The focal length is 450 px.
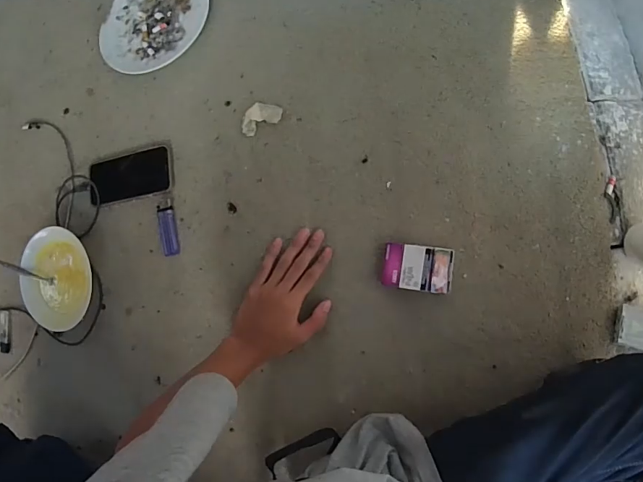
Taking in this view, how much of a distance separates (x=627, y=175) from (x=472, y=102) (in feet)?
0.839

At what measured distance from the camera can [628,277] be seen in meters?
0.525

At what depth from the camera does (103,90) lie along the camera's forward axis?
629 millimetres

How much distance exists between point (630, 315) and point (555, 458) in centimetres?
25.5

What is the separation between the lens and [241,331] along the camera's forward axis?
556mm

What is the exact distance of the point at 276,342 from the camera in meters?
0.557

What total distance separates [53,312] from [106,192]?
55.10 inches

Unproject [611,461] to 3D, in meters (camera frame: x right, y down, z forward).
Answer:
(0.304, 0.216, 0.342)

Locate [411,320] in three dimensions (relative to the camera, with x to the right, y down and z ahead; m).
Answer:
(0.119, 0.102, 0.567)

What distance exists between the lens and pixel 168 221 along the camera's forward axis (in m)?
0.603

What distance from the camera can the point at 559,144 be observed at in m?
0.545

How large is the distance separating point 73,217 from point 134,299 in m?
0.174

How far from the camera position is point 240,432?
59.5 centimetres

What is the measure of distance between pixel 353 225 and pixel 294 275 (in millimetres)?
101

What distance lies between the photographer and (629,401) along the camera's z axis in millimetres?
347

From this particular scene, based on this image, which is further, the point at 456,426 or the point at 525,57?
the point at 525,57

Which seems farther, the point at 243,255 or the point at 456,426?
the point at 243,255

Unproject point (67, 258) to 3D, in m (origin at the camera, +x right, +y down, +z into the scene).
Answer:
(-0.385, 0.021, 0.597)

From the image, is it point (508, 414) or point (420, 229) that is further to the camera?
point (420, 229)

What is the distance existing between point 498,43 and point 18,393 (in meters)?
0.994

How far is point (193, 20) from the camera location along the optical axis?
23.93 inches
